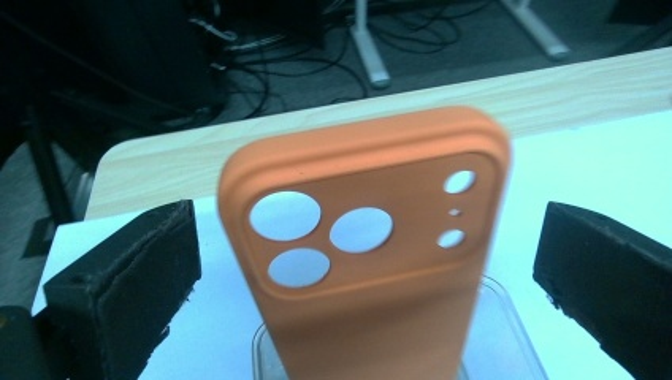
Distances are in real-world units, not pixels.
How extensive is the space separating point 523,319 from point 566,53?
1.579 meters

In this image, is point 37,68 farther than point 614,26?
No

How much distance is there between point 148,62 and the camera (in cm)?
101.6

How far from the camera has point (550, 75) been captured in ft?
1.122

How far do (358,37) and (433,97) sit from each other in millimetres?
1271

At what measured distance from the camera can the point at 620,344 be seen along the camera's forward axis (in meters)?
0.070

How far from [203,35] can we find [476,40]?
111.4 centimetres

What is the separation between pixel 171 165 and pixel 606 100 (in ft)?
1.315

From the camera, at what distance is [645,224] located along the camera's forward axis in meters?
0.225

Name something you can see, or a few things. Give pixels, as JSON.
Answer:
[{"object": "upright orange phone case", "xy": [368, 238]}]

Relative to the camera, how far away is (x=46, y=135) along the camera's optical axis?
92.8 centimetres

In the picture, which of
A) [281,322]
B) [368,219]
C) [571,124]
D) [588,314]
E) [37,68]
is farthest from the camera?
[37,68]

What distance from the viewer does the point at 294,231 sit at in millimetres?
239

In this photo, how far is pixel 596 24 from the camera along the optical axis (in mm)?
1488

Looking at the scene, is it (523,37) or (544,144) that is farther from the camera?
(523,37)

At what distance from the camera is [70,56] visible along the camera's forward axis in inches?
35.86

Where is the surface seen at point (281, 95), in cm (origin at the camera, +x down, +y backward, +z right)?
(-36.9, -133.8, -21.4)

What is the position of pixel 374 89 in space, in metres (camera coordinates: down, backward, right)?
(-0.392, -1.333, 0.150)
